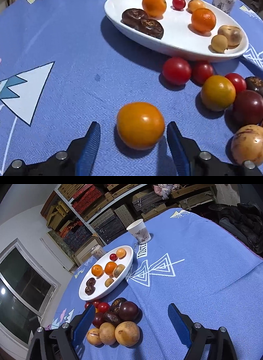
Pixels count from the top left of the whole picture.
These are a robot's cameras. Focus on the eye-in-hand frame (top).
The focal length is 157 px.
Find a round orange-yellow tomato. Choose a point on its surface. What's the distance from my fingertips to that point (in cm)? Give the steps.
Where the fingertips would meet: at (132, 127), depth ≈ 13.1 cm
Round orange-yellow tomato: at (140, 125), depth ≈ 9.6 cm
Ahead = object depth − fingertip depth = 9.6 − 13.1 = -3.5 cm
Right of the fingertips ≈ 0.5 cm
Down from the fingertips ≈ -1.0 cm
Total distance = √(ahead² + right² + down²) = √((-3.5)² + 0.5² + (-1.0)²) = 3.7 cm
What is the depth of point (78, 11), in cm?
29.2
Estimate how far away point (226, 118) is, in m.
0.148
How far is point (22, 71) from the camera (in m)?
0.176
